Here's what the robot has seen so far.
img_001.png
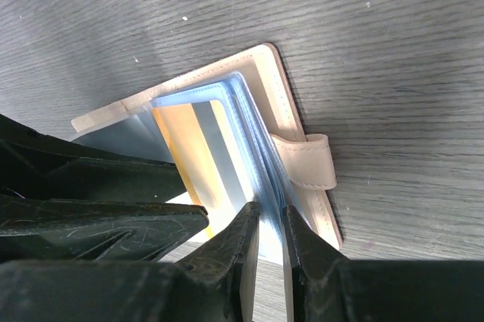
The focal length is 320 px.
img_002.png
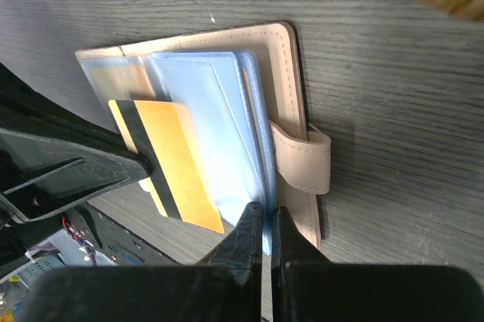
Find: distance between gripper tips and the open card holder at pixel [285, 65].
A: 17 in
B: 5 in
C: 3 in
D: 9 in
C
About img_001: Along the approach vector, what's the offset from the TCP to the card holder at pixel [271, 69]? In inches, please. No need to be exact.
1 in
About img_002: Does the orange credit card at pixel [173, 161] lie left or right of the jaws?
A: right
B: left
B
